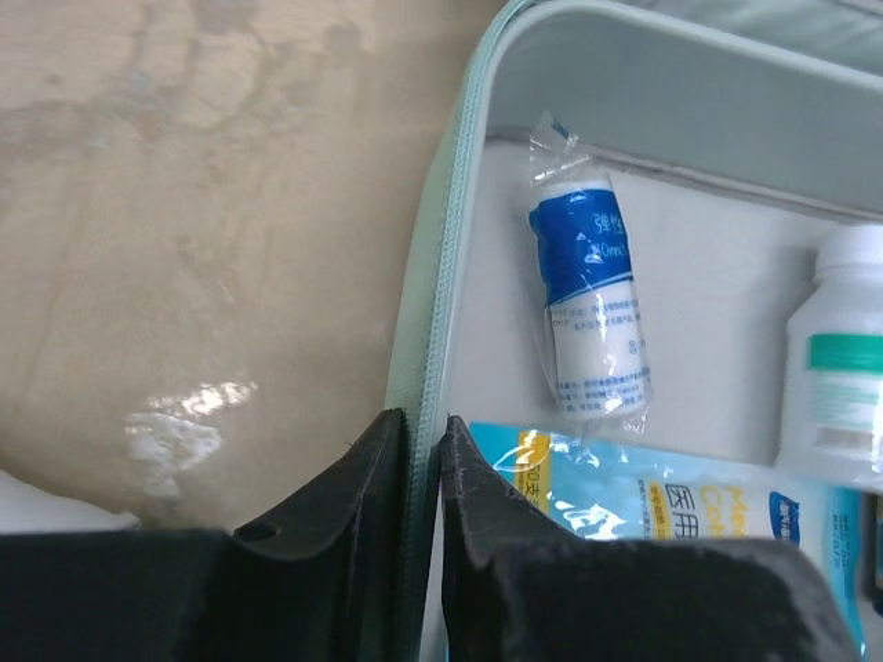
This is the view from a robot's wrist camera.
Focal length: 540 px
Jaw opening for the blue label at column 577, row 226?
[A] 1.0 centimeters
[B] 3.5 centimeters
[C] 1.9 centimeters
B
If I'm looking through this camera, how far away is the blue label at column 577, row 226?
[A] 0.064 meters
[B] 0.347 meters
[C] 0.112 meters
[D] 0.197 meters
D
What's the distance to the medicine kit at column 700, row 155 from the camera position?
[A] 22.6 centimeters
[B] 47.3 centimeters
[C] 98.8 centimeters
A
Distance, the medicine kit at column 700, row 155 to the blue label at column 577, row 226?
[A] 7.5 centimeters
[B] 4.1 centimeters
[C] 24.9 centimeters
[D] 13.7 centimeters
A
